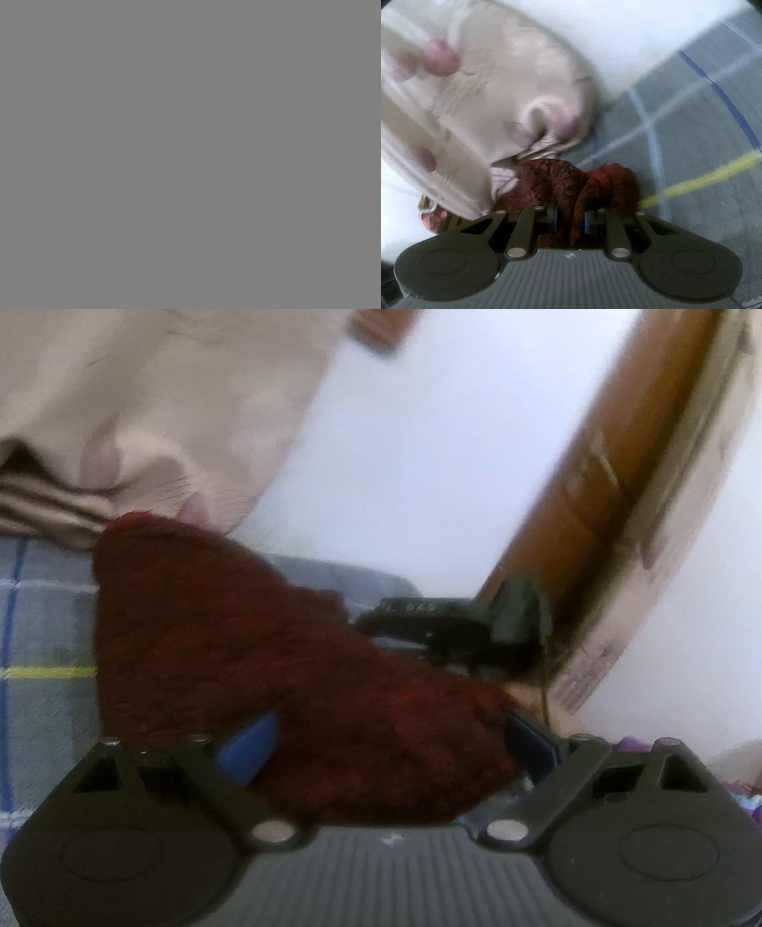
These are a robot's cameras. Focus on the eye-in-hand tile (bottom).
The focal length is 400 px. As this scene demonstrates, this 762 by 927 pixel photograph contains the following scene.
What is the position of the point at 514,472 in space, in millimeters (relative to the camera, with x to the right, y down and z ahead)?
(268, -294, 736)

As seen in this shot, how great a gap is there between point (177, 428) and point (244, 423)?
0.256 feet

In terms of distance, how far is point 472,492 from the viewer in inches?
28.02

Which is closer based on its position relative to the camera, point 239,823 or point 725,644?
point 239,823

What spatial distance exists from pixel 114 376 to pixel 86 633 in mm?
210

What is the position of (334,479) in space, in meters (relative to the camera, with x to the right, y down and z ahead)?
(-0.067, -0.195, 0.532)

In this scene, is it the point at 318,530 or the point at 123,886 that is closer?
the point at 123,886

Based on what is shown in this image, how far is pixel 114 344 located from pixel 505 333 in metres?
0.557

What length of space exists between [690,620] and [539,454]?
0.944 m

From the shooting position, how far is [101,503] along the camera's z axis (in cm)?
31.0

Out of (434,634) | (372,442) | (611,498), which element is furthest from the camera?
(611,498)

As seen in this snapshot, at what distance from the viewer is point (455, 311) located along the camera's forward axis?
1.405 feet

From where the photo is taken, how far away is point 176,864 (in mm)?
48

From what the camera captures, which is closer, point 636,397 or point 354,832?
point 354,832

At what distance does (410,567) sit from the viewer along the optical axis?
29.83 inches

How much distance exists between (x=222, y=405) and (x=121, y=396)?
14.6cm

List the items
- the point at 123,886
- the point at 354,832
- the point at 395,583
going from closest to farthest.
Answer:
the point at 123,886, the point at 354,832, the point at 395,583

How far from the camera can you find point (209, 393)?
34.8 cm

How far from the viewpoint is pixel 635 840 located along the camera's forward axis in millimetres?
49

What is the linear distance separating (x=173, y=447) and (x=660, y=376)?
1.163 metres

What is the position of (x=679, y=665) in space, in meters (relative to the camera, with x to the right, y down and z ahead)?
(1.102, 0.177, 1.164)

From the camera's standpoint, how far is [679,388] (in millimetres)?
784

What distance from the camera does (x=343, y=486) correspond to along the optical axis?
55.0 centimetres
